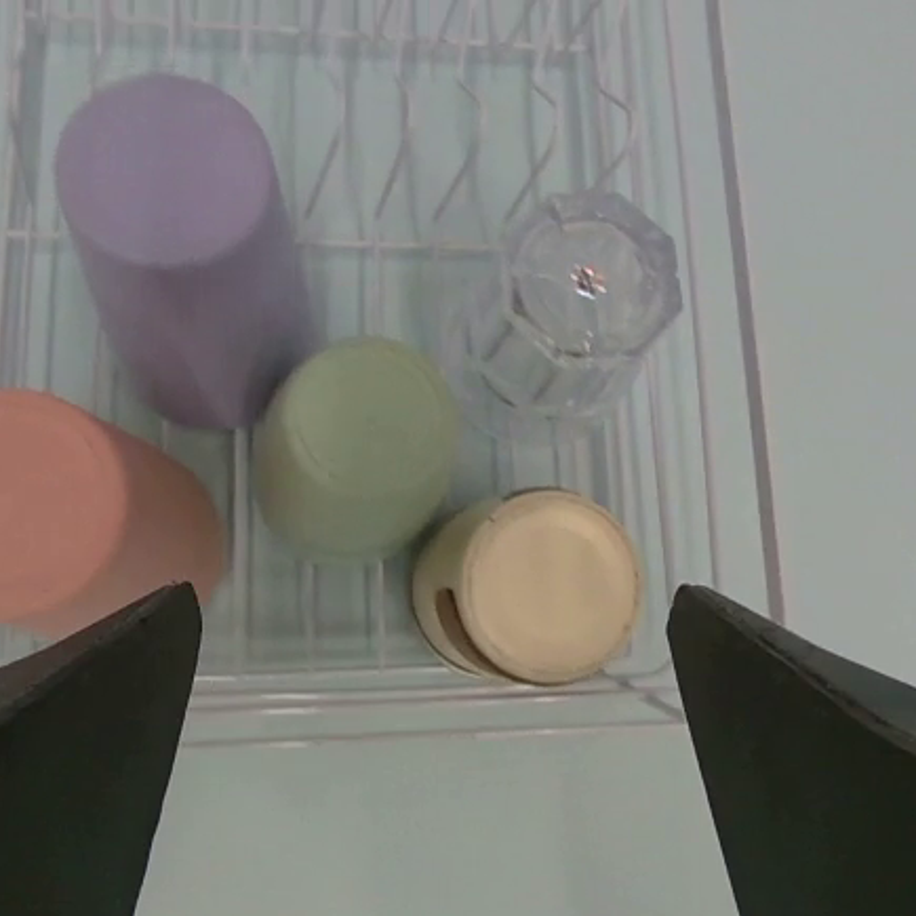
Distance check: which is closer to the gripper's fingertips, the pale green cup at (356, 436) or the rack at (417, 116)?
the pale green cup
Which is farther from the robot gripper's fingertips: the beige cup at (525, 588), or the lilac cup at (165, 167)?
the lilac cup
